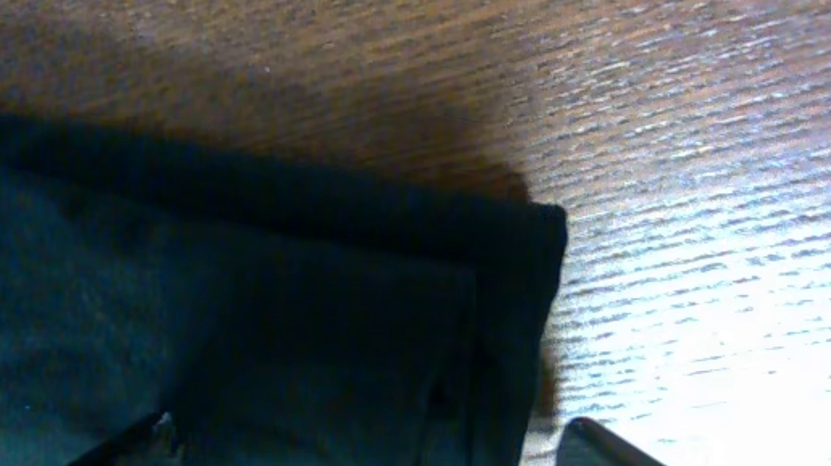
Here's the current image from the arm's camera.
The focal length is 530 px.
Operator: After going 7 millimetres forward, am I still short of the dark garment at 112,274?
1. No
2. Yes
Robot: 2.
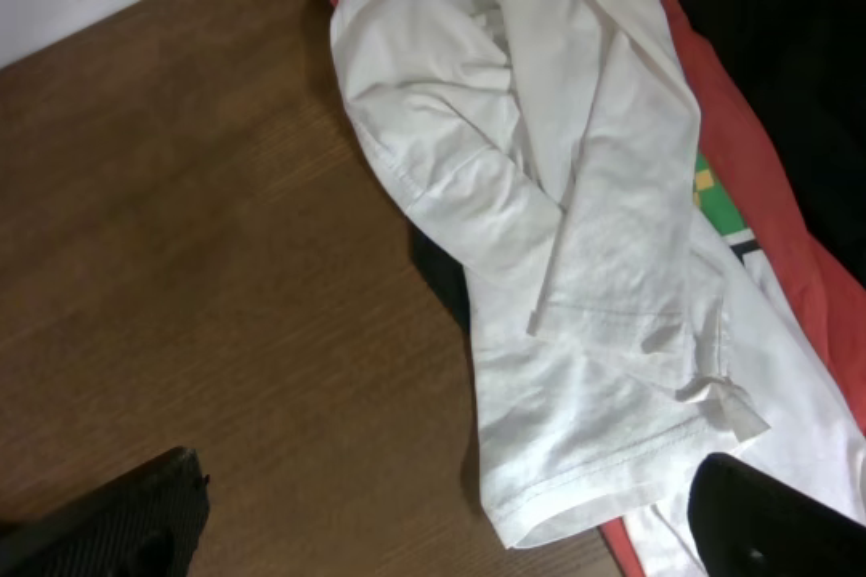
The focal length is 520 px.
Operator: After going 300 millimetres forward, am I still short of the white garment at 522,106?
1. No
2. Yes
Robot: 1.
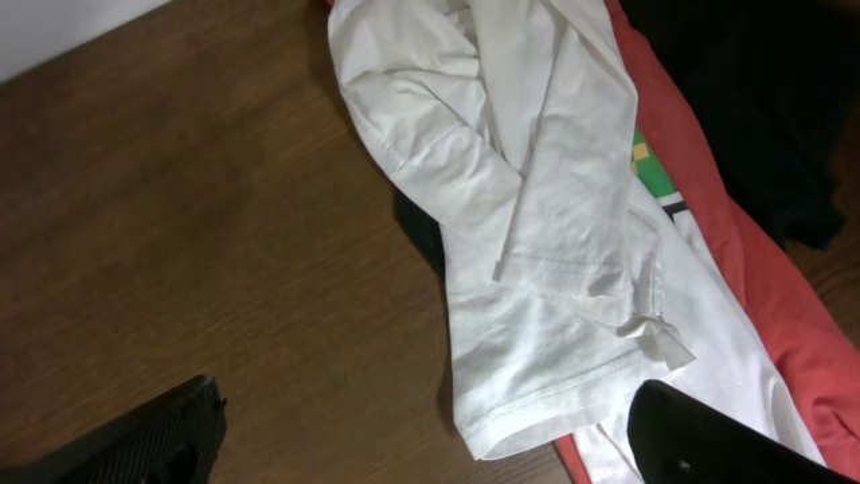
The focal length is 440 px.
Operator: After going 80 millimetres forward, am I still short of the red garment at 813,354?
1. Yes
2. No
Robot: 1.
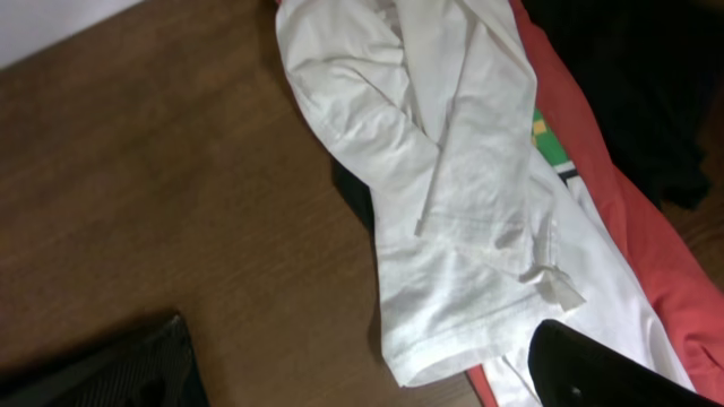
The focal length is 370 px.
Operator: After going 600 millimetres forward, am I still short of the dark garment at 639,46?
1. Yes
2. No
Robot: 2.
